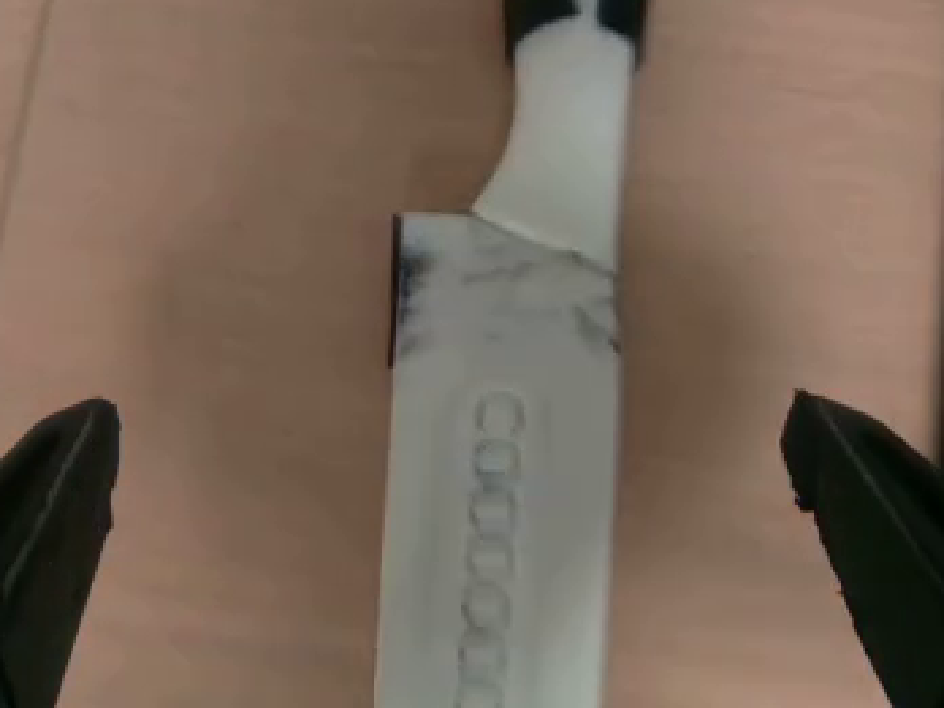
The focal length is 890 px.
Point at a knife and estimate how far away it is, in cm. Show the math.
Position in the image: (500, 283)
Edges: (392, 423), (616, 438)
Size in the image = sqrt((616 - 392)^2 + (438 - 423)^2) = 225 px
Real size: about 4.7 cm
Distance from the camera = focal length * real size / size in the image = 890 * 4.7 / 225 = 18.6 cm
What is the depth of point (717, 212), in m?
0.202
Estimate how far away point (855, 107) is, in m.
0.205
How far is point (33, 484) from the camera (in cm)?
10.5
